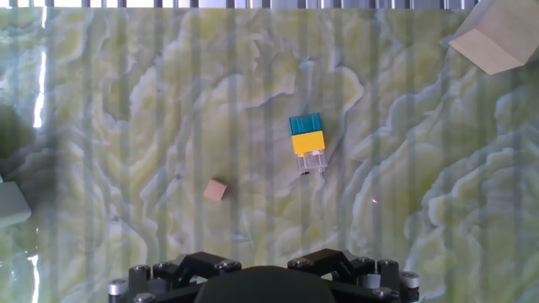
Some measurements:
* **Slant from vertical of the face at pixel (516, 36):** 88°
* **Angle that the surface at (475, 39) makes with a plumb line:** 3°
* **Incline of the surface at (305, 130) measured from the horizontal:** 35°
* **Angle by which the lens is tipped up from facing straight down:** 1°
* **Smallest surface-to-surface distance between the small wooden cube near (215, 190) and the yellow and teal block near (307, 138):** 0.08 meters
